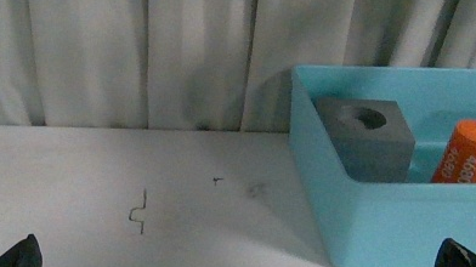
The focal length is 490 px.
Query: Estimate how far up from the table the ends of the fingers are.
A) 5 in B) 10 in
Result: B
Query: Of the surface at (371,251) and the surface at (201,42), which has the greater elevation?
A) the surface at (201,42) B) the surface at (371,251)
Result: A
